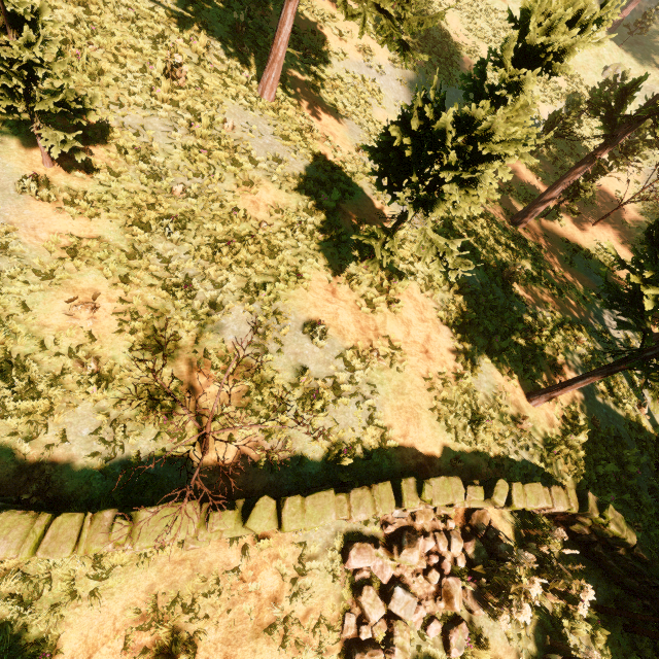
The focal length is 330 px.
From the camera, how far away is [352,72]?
1623 cm

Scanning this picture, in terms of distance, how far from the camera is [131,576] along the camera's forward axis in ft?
15.5

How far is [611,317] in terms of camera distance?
14172 millimetres

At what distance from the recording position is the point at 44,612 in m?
4.23

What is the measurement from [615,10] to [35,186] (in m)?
9.86

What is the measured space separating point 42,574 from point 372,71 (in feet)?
71.1

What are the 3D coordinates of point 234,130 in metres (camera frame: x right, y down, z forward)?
(-2.85, -5.97, 9.88)

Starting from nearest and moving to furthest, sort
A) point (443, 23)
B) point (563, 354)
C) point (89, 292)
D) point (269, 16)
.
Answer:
1. point (89, 292)
2. point (563, 354)
3. point (269, 16)
4. point (443, 23)

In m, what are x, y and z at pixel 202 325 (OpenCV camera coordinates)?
(-2.62, -0.07, 6.80)

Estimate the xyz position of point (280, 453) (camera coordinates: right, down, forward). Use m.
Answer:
(-0.88, 2.24, 5.95)

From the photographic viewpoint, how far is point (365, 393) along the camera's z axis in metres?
7.31

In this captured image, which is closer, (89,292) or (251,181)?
(89,292)

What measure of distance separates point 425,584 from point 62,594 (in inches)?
219

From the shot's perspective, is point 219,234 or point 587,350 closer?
point 219,234

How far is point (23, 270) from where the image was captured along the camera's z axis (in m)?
5.90

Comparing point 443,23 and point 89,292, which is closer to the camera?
point 89,292

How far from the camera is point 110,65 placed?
9.08m

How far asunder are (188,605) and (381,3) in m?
13.8

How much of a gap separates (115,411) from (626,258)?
25900 millimetres

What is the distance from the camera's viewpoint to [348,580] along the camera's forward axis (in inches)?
217

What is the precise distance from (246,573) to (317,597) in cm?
123

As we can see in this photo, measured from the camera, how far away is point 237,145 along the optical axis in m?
9.46

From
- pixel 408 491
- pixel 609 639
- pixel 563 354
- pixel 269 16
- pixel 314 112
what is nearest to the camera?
pixel 408 491
